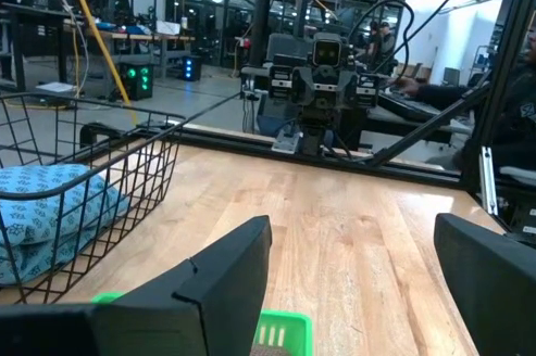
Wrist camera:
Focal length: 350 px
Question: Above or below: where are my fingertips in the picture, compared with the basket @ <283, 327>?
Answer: In the picture, the fingertips are above the basket @ <283, 327>.

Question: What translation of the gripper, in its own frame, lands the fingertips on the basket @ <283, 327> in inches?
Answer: I'd say 1.5 in left, 5.8 in down and 4.2 in forward.

